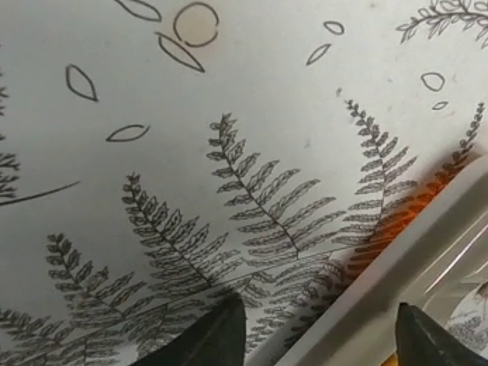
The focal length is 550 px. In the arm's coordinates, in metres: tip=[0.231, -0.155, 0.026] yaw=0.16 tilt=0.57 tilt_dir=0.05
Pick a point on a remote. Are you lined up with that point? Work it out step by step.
Remote: pixel (379, 314)
Where the gripper would land: (295, 280)
Error right in the picture ≈ 0.015 m
Error up in the picture ≈ -0.002 m
Picture right, in the arm's axes = (cos(yaw), sin(yaw)) = (cos(0.16), sin(0.16)) = (0.987, 0.159)
Picture up, in the arm's axes = (-sin(yaw), cos(yaw)) = (-0.159, 0.987)
Move = error right · picture right + error up · picture up = 0.015 · (0.987, 0.159) + (-0.002) · (-0.159, 0.987) = (0.015, 0.000) m
New position = tip + move = (0.231, -0.155) + (0.015, 0.000) = (0.246, -0.155) m
Distance to move = √(0.015² + 0.000²) = 0.015 m
Lined up (within 0.02 m)? 0.015 < 0.02, so yes
